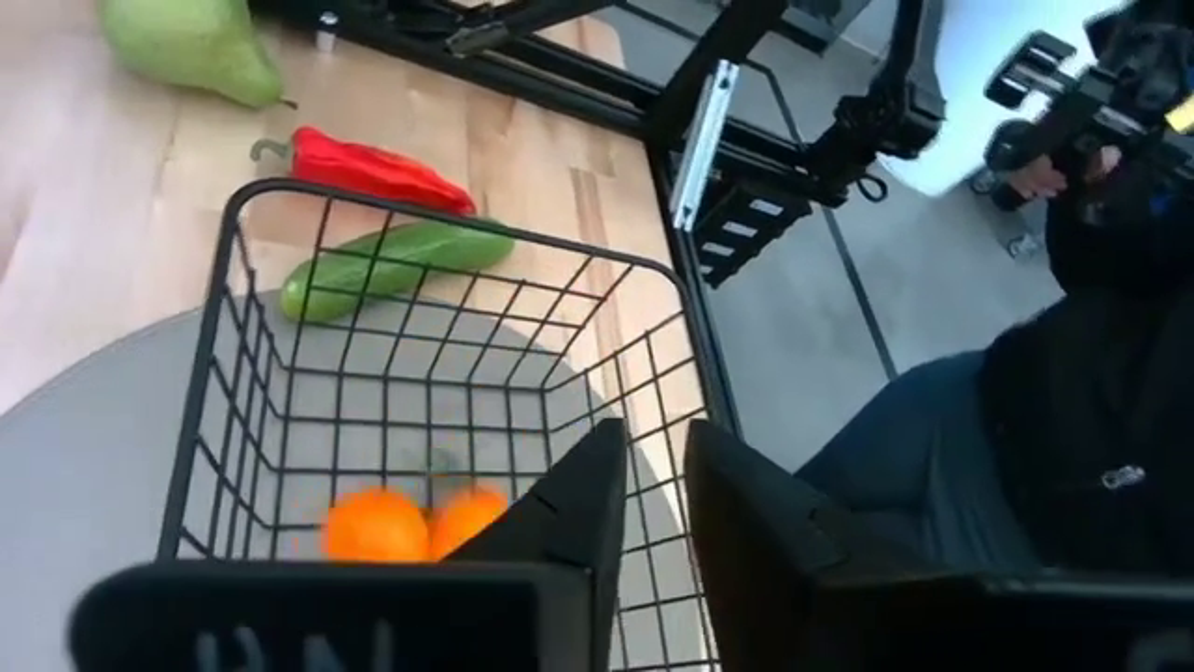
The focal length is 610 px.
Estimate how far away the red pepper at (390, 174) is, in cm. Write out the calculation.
Real size ≈ 14.0 cm
Edges: (261, 142), (467, 193)
Size in pixels = √((467 - 261)² + (193 - 142)²) = 212 px
Distance = focal length × real size / size in pixels = 610 × 14.0 / 212 = 40.3 cm
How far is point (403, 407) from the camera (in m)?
0.368
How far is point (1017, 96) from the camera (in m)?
0.512
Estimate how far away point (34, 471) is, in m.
0.266
